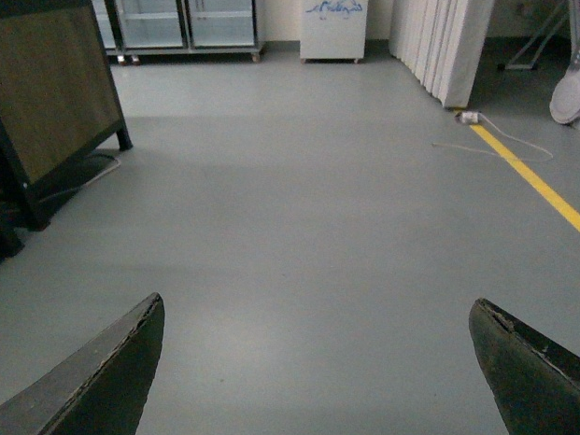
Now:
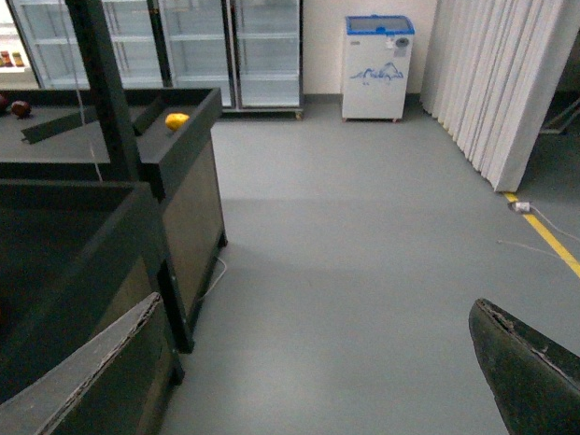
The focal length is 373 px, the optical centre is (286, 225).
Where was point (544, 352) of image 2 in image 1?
on the gripper
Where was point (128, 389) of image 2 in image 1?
on the gripper
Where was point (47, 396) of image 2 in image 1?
on the gripper
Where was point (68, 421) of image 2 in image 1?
on the gripper
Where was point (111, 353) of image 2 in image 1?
on the gripper
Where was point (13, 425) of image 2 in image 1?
on the gripper
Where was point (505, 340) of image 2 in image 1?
on the gripper
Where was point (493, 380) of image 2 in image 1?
on the gripper
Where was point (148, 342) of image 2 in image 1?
on the gripper
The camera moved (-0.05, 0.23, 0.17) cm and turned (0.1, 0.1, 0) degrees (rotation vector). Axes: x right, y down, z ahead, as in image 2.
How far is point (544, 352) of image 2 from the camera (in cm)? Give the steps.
Match in image 1: it moves with the camera, so can't triangulate
Depth: about 7.6 cm
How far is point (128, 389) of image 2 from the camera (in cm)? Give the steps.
Match in image 1: it moves with the camera, so can't triangulate
Depth: about 8.1 cm
